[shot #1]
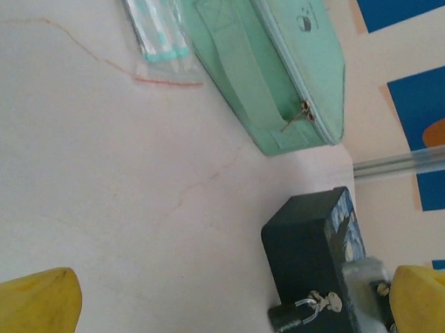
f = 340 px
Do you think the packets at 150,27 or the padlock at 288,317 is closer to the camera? The packets, it seems.
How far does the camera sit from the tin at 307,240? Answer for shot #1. Roughly 35.3 cm.
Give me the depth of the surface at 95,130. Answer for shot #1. 22.6 cm from the camera.
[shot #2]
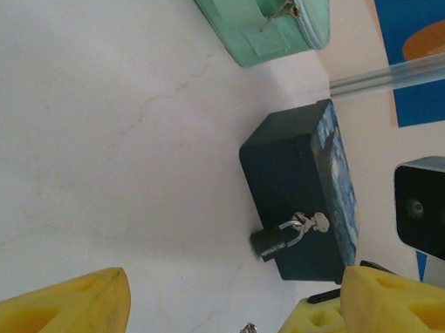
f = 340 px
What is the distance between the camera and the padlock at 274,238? About 33.0 cm from the camera.
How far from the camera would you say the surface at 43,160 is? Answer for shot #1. 19.3 cm from the camera.
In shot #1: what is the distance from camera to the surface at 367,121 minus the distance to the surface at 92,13 The surface at 367,121 is farther by 49.3 cm.
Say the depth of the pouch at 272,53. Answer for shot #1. I'd estimate 31.5 cm.
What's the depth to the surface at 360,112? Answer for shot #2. Somewhere near 80.1 cm.
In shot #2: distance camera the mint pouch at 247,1 The mint pouch at 247,1 sits about 26.7 cm away.
